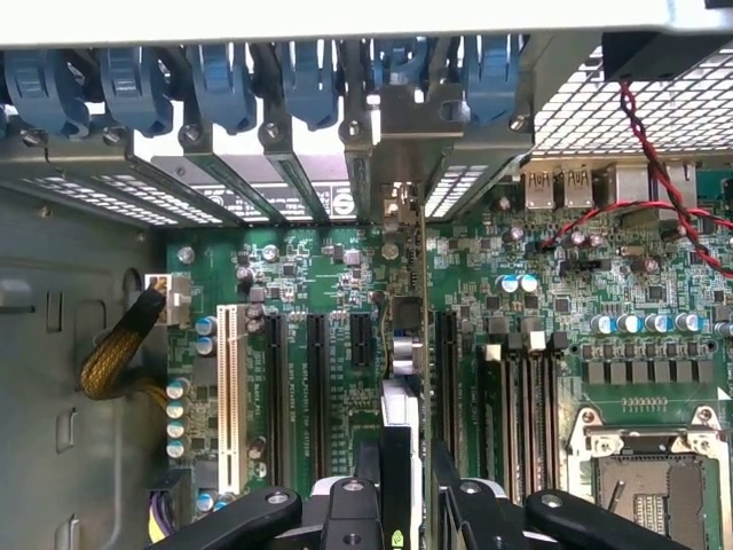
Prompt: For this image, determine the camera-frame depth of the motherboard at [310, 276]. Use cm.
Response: Approx. 22.2 centimetres

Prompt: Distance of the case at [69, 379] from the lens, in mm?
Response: Approx. 163 millimetres

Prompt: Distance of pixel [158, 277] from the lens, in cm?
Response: Approx. 19.9 centimetres

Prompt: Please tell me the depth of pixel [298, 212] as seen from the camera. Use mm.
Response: Approx. 202 millimetres

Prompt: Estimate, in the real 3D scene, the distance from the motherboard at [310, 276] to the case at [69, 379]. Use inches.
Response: Approx. 4.2 inches

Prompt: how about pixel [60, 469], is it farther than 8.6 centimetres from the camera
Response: Yes

